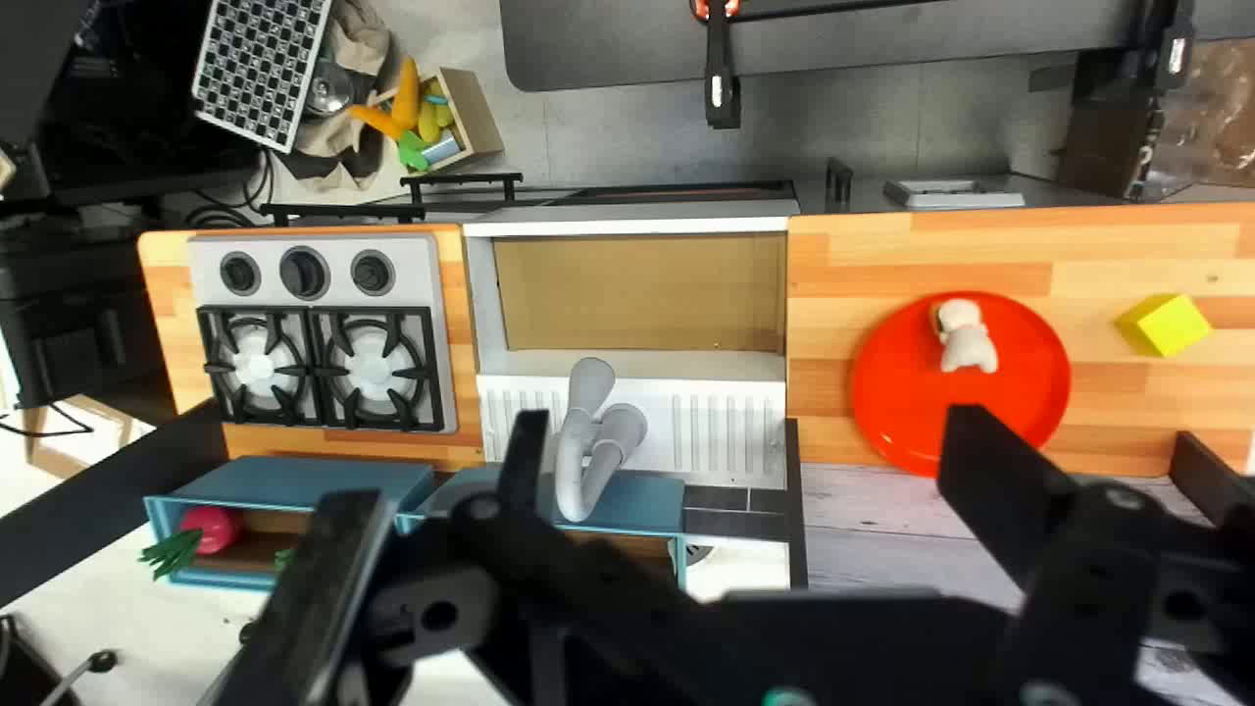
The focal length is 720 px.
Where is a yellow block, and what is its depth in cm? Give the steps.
Location: (1164, 325)
Endpoints: (1146, 298), (1179, 352)
Size in the image = √((1179 − 1146)² + (352 − 298)²) = 63 px
Actual size ≈ 5.2 cm
Depth = focal length × actual size ÷ size in the image = 720 × 5.2 ÷ 63 = 59.4 cm
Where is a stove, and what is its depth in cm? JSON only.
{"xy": [411, 265], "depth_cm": 74.7}
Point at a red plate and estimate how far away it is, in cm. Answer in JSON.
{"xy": [901, 391], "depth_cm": 67.1}
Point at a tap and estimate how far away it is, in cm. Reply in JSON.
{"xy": [571, 470], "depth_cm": 51.9}
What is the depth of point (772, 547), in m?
0.678
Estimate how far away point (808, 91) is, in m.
1.182
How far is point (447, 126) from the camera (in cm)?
117.6
